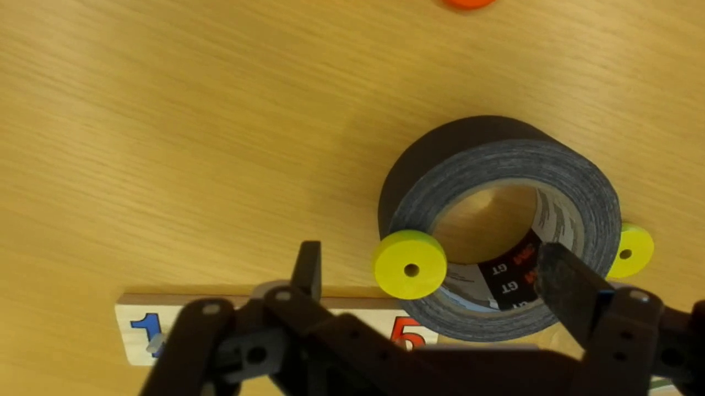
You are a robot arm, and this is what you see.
<question>If the arm reached for the image centre instead of the numbered wooden peg board at (145, 311), which way would it need to shift to reach the numbered wooden peg board at (145, 311), left or right?</question>
<answer>left</answer>
<question>Scanning this photo from bottom to top, which do you reach first, the yellow disc at (410, 264) or the black tape roll at (486, 152)?</question>
<answer>the yellow disc</answer>
